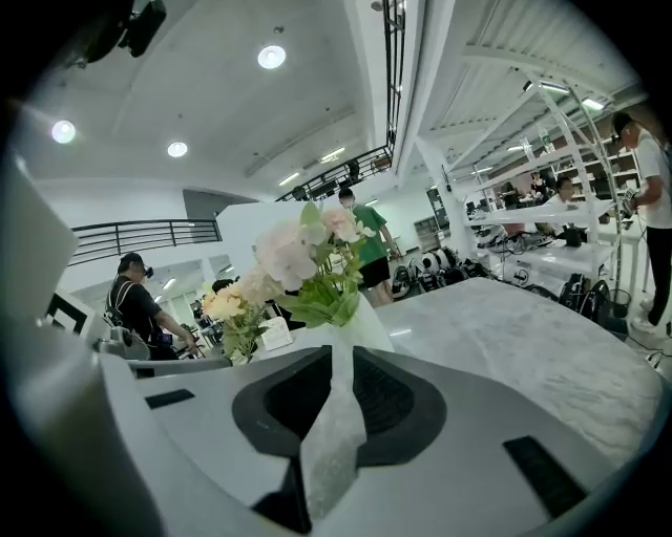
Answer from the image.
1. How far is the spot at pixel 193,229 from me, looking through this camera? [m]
approx. 3.729 metres
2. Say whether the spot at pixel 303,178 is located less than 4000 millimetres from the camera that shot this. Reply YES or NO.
NO
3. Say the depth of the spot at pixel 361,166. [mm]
approx. 4956 millimetres
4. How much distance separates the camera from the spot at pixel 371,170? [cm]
approx. 468.8 centimetres
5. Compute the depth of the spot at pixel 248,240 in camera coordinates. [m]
approx. 4.024 metres
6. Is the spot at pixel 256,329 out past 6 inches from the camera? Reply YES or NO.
YES
